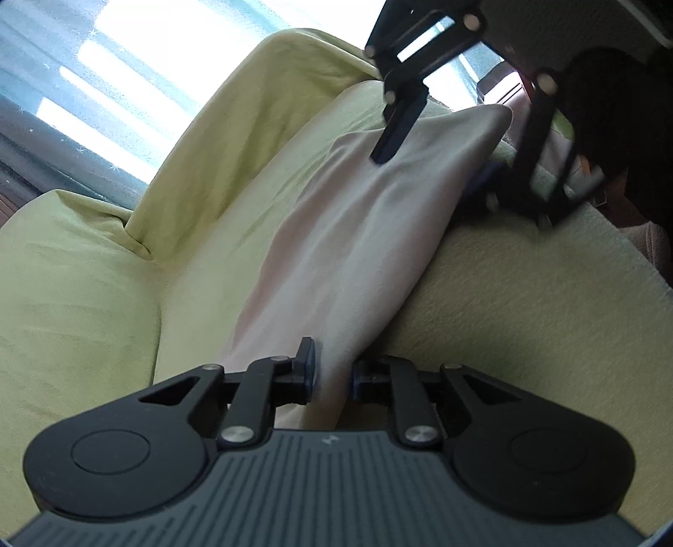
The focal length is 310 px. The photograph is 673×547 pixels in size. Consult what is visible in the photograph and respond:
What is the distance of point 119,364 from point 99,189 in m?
0.47

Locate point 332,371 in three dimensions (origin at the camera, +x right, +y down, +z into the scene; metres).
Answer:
(0.000, 0.036, 0.115)

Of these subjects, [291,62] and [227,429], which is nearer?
[227,429]

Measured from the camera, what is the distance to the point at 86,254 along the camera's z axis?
1.595 ft

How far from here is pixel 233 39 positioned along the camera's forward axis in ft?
1.68

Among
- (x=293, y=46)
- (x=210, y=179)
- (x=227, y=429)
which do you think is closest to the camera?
(x=227, y=429)

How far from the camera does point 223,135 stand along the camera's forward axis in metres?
0.51

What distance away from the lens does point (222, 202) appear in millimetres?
578

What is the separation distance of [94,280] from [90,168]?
335mm

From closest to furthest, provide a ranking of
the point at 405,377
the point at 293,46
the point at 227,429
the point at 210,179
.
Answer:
the point at 227,429
the point at 405,377
the point at 293,46
the point at 210,179

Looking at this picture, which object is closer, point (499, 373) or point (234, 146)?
point (499, 373)

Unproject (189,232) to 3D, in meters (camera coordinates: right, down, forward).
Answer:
(-0.303, -0.089, 0.616)

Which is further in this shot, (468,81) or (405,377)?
(468,81)

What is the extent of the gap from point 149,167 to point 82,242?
26.4 centimetres

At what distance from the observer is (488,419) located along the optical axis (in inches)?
2.40

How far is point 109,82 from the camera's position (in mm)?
484

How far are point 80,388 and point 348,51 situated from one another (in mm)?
696

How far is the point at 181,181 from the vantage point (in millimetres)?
545

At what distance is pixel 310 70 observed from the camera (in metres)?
0.45

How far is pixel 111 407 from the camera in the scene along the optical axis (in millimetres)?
60

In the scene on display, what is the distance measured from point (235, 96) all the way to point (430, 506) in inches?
22.66

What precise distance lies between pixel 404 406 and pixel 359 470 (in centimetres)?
2.6

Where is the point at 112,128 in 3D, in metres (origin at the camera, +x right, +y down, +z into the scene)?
(-0.530, -0.353, 0.559)
